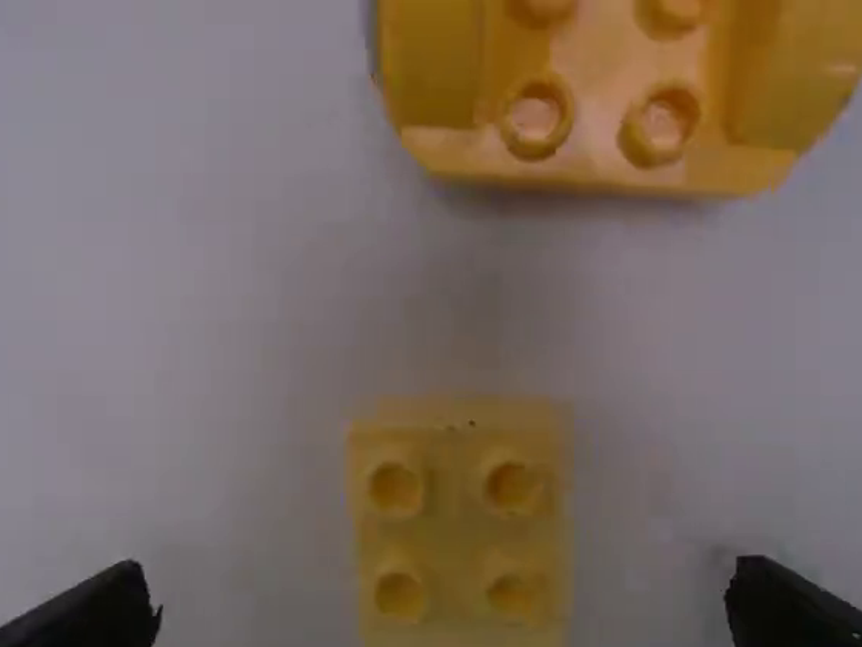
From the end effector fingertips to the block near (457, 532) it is 1.1 cm.
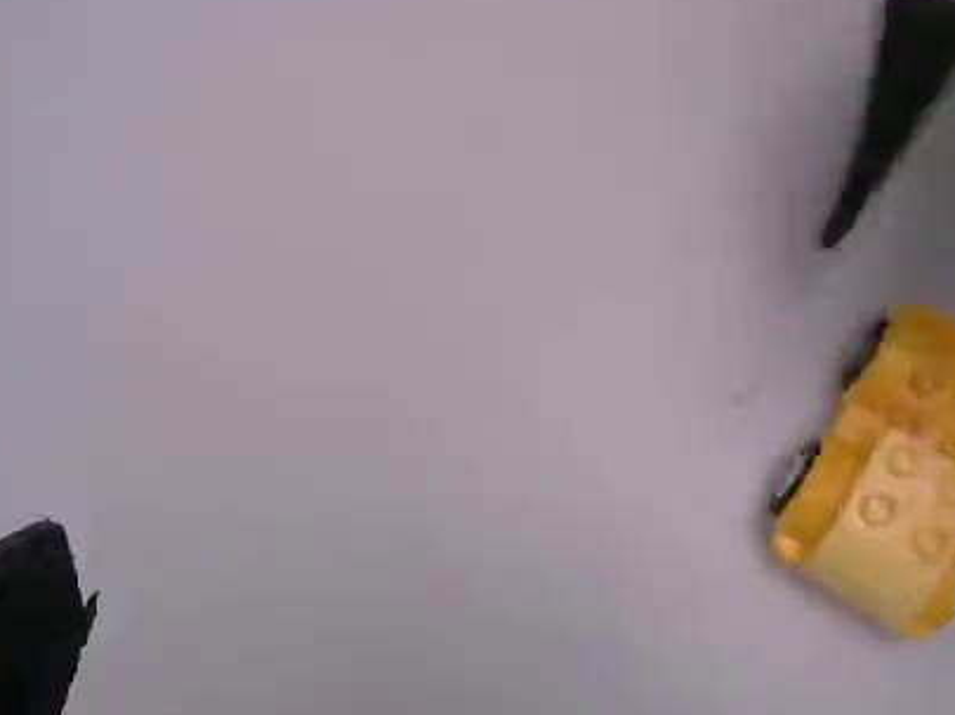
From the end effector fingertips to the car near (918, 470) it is 20.8 cm.
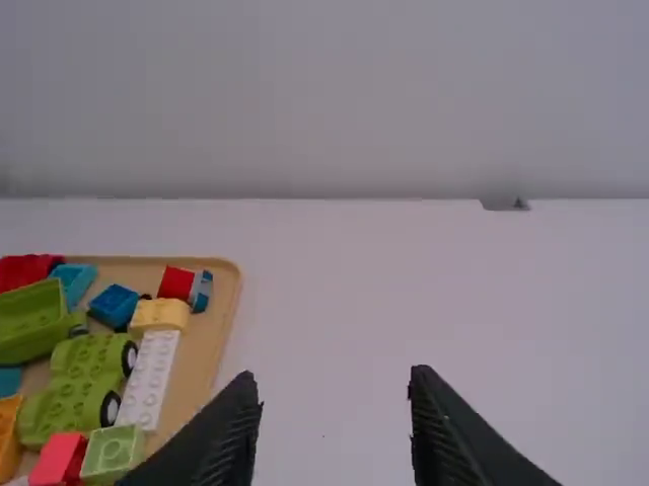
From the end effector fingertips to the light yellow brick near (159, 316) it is 31.8 cm.
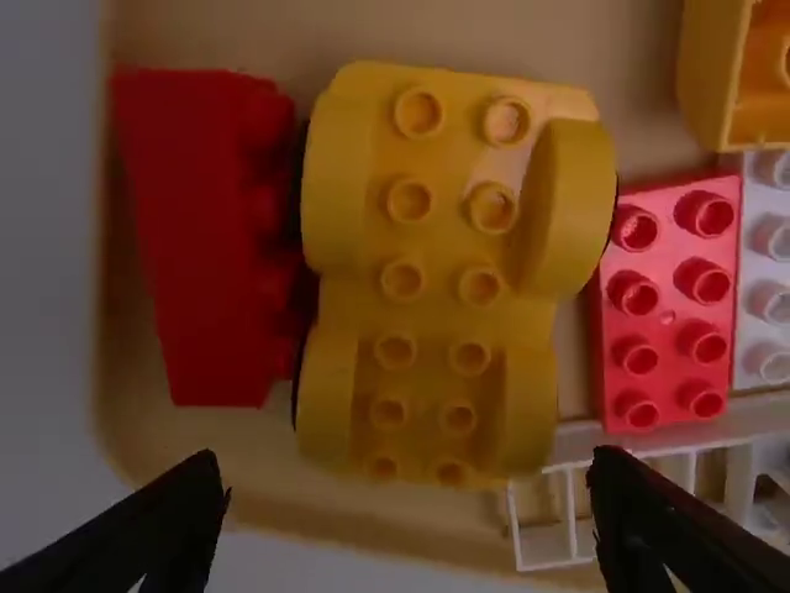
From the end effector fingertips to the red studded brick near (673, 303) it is 7.4 cm.
